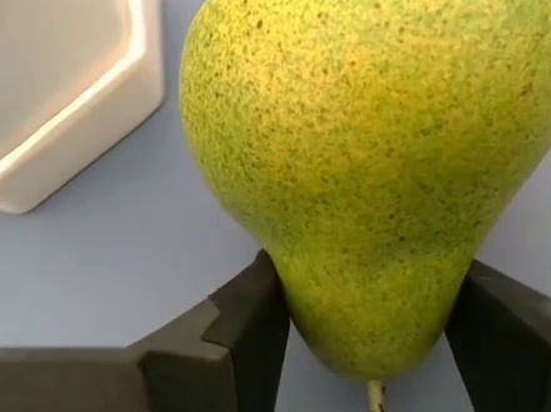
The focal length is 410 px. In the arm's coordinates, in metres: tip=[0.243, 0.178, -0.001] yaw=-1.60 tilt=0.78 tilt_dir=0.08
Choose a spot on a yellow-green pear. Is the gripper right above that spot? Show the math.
Yellow-green pear: at (382, 157)
Going straight down, the gripper lands at: (360, 269)
Gap right in the picture ≈ 0.005 m
Gap up in the picture ≈ 0.003 m
Picture right, in the arm's axes = (cos(yaw), sin(yaw)) = (cos(-1.60), sin(-1.60)) = (-0.029, -1.000)
Picture up, in the arm's axes = (-sin(yaw), cos(yaw)) = (1.000, -0.029)
Move = gap right × picture right + gap up × picture up = 0.005 × (-0.029, -1.000) + 0.003 × (1.000, -0.029) = (0.003, -0.005) m
Target = tip + move = (0.243, 0.178) + (0.003, -0.005) = (0.246, 0.173) m
Distance to move = √(0.003² + (-0.005)²) = 0.006 m
Lined up (within 0.02 m)? 0.006 < 0.02, so yes
